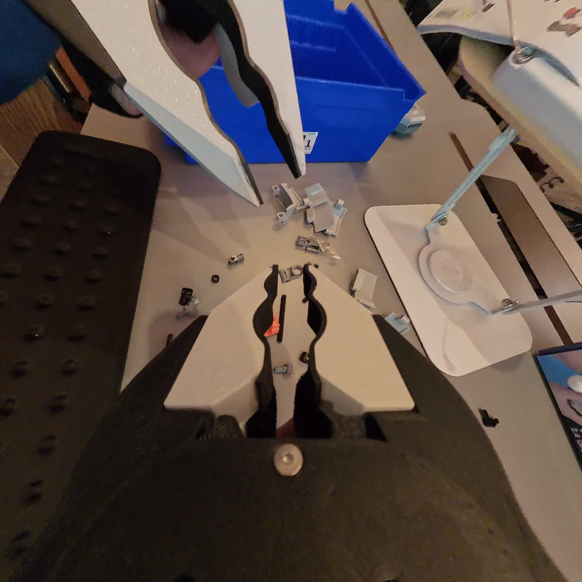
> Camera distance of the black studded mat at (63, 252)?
Approx. 186 mm.
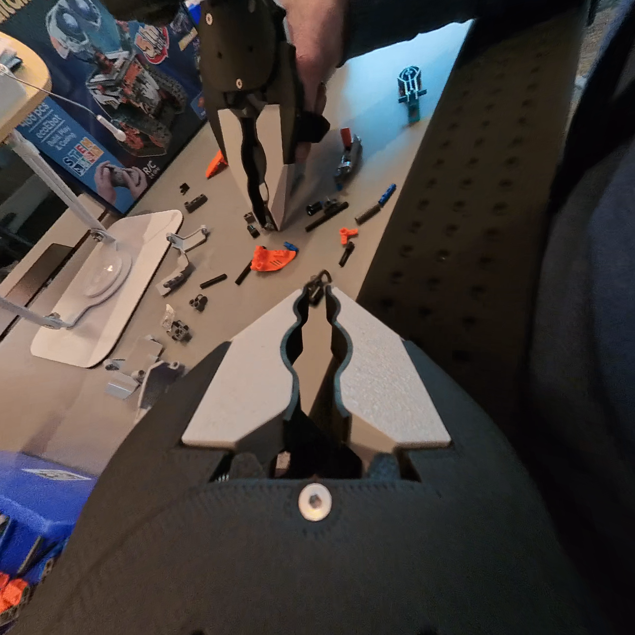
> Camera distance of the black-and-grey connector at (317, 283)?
Approx. 218 mm.
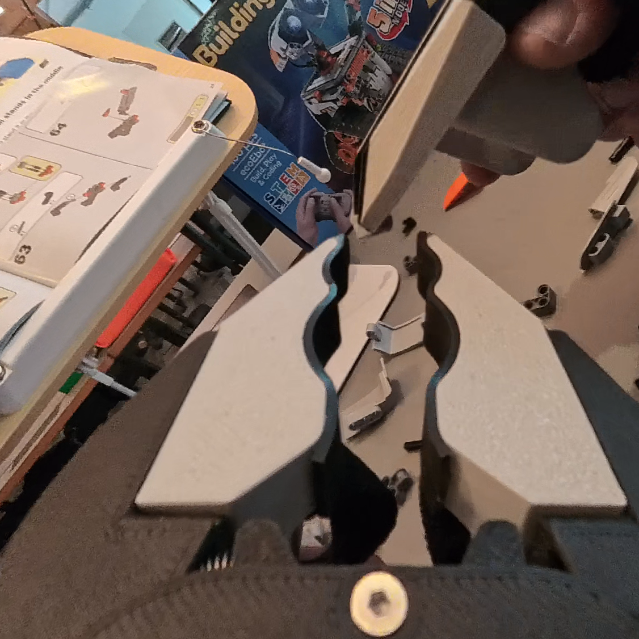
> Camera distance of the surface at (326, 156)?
Approx. 451 mm.
